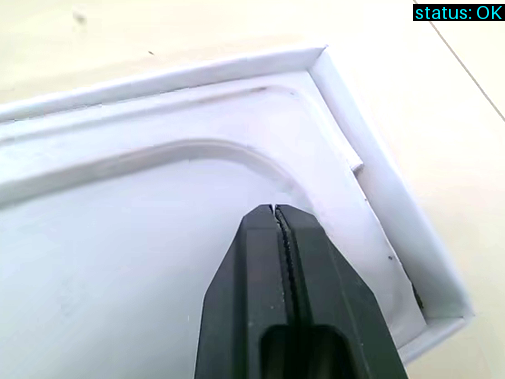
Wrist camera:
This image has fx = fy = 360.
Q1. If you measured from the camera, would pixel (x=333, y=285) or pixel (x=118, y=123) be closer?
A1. pixel (x=333, y=285)

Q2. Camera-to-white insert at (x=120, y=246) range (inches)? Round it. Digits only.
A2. 4

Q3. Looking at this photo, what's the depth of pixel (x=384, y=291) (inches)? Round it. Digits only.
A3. 4

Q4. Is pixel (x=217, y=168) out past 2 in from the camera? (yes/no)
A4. yes

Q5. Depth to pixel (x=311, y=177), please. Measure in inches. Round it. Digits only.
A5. 4

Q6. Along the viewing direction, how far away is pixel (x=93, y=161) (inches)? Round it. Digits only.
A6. 4

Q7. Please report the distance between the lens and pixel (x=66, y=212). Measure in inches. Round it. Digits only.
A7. 4

